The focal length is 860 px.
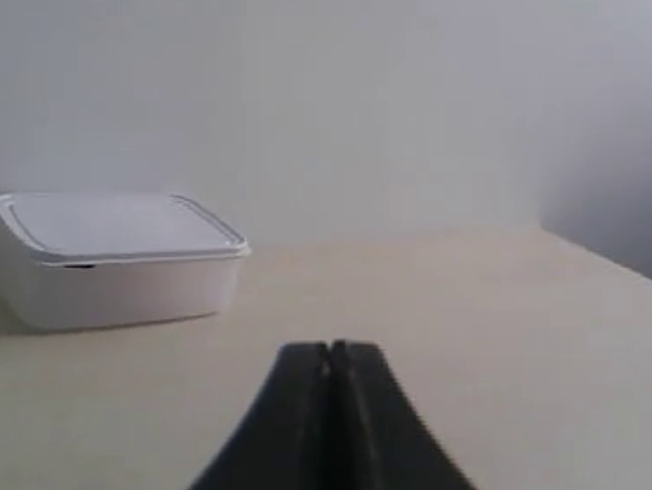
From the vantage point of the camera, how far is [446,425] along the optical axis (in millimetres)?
626

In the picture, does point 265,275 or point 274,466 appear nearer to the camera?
point 274,466

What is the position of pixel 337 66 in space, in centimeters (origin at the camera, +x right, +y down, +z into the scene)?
(1.1, -17.9, 85.4)

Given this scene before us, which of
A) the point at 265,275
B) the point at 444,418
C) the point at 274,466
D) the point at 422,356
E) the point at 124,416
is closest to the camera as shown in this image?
the point at 274,466

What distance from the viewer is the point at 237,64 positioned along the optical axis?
783 millimetres

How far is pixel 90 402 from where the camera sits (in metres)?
0.566

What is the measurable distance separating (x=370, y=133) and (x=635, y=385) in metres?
0.361

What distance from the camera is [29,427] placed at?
528 millimetres

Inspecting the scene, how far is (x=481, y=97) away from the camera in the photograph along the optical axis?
1004mm

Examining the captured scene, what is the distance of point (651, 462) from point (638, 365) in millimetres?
173

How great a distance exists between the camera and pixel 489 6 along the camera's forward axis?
94.7 centimetres

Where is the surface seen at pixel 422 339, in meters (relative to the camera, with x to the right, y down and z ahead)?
(0.083, 0.081, 0.758)

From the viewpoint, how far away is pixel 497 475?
0.580 meters

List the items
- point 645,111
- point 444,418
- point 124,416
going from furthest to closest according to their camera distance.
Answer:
1. point 645,111
2. point 444,418
3. point 124,416

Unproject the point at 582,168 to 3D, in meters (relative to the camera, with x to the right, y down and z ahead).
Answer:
(0.352, -0.106, 1.189)

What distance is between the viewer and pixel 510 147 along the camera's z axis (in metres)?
1.075

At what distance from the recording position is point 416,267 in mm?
929

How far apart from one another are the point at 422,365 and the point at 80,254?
0.282m

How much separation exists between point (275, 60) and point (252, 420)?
739 mm

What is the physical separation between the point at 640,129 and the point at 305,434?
4.086 ft

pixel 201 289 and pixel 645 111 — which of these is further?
pixel 645 111

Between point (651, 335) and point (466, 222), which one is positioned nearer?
point (651, 335)

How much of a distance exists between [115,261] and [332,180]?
1.091ft
